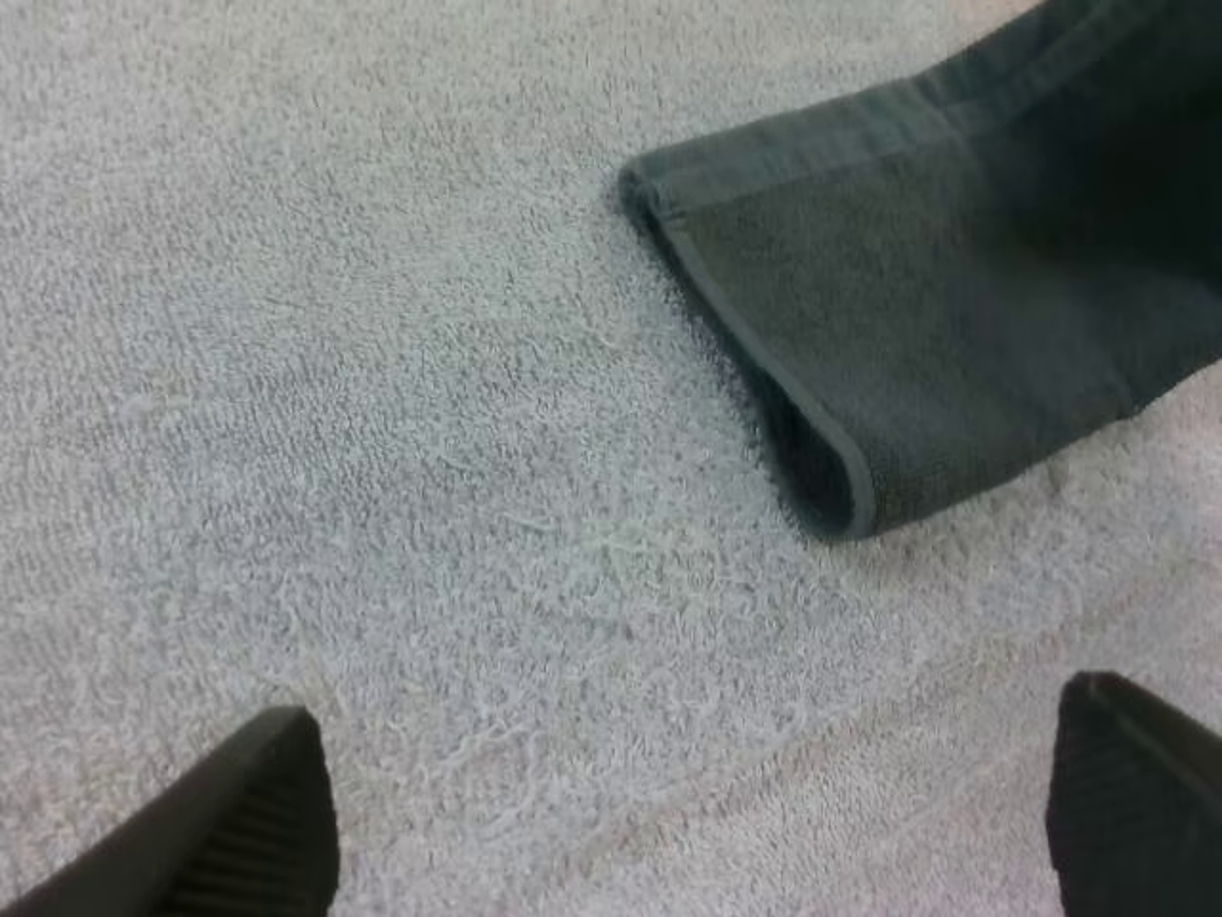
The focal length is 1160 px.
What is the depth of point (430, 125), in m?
0.323
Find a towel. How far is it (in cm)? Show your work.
Location: (951, 266)
Opposite edges: (914, 79), (1054, 449)
Size in the image = sqrt((1054 - 914)^2 + (449 - 79)^2) = 396 px
True size ≈ 14.1 cm
Distance = focal length * true size / size in the image = 1160 * 14.1 / 396 = 41.3 cm
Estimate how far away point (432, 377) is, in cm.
29.6
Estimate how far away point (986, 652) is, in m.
0.345
